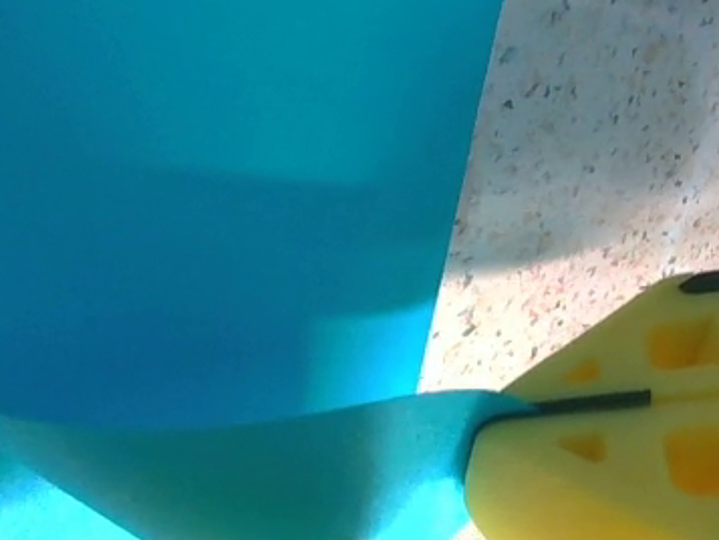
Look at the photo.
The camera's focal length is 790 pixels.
Which has the larger depth value, the paper at (113, 111) or point (156, 422)?
point (156, 422)
From the camera, how far is point (442, 47), in millimetres? Just the number.
110
depth from camera for point (25, 285)
Give it in millimetres. Just the number.
84
How much farther from the camera is point (423, 343) than point (629, 520), in millimetres? Just the number.
54
Estimate how far the paper at (113, 111) lies from point (472, 319) in the physical scene. Give it in millimetres. Just the number.
81
what depth is point (484, 170) at
Give it in millimetres. Just the number.
128
Find the distance between point (484, 170) and point (423, 343). Give it in millimetres. Just the number.
31
How far is it from point (629, 520) over to point (25, 285), in millimetres? Just the number.
69
